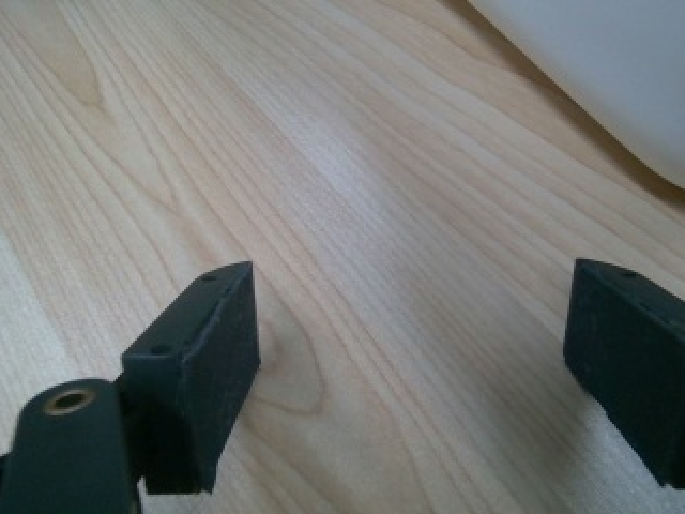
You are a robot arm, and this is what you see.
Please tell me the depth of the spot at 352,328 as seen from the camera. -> Roughly 10.7 cm from the viewpoint.
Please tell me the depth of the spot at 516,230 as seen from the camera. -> Roughly 11.8 cm from the viewpoint.
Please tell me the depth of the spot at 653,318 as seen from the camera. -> Roughly 6.5 cm from the viewpoint.
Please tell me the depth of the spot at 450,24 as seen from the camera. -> Roughly 16.2 cm from the viewpoint.
